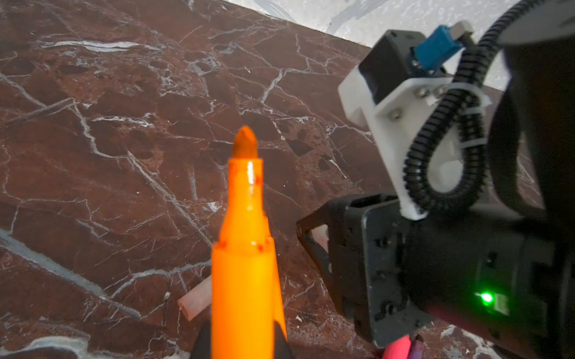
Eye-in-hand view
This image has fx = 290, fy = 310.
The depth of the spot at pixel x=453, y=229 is 143 millimeters.
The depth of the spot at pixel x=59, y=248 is 184 millimeters.
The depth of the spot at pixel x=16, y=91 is 232 millimeters.
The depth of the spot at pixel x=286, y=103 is 370 millimeters.
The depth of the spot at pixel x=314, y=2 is 515 millimeters.
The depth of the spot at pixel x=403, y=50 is 158 millimeters.
